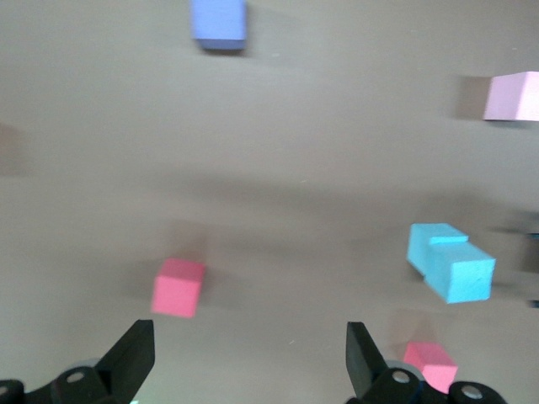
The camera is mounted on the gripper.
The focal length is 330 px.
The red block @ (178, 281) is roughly sixty-five millimetres across.
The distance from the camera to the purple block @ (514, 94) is four hundred thirty-two millimetres.
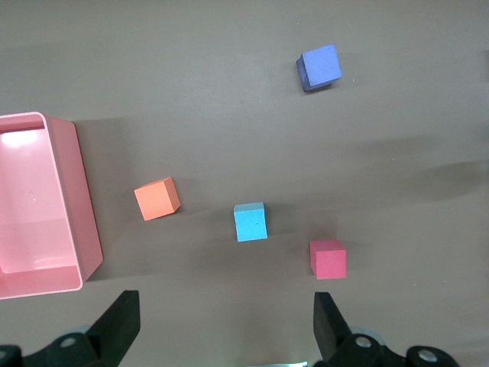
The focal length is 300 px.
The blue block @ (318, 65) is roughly seventy-three millimetres across.
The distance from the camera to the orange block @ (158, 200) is five hundred fifty-five millimetres.
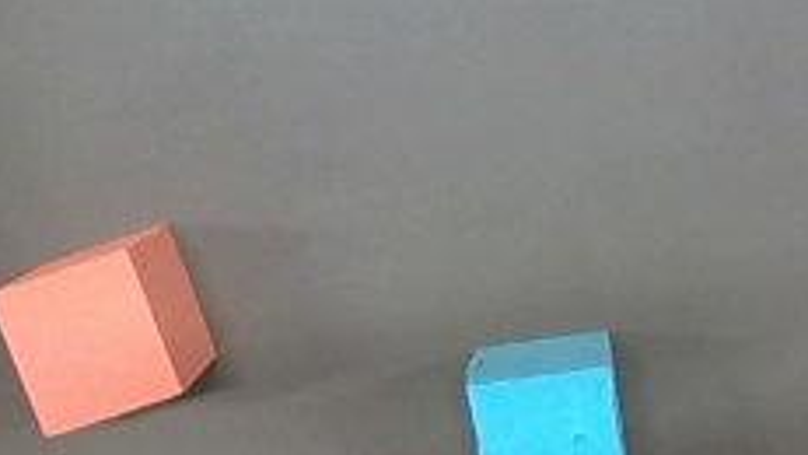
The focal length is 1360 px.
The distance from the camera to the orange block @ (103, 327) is five hundred thirty-two millimetres.
